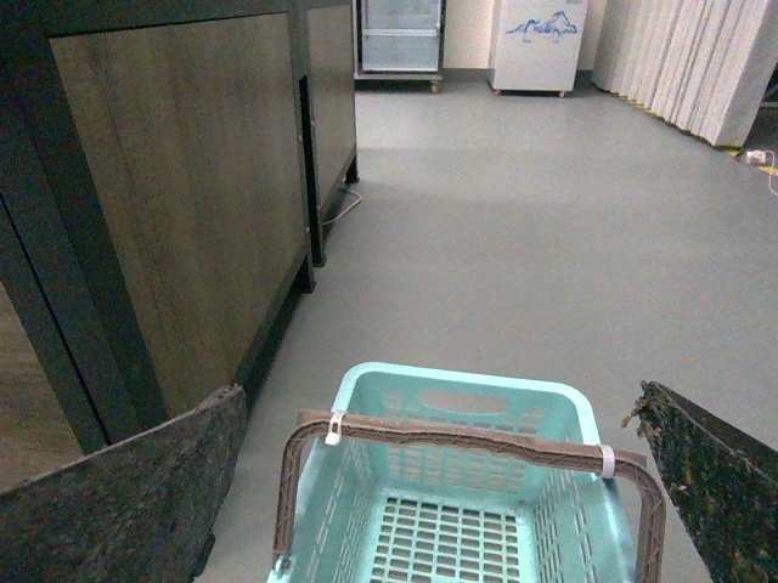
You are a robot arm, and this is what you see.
How far does the TCP still need to travel forward to reach the level of the handle located at (541,452) in mm? Leave out the unit.
=> 162
For alignment with the handle located at (541,452), how much vertical motion in the tool frame does the gripper need in mm?
=> down 198
left/right distance from the fingertips to the handle located at (541,452)
In mm, please.
=> right 98
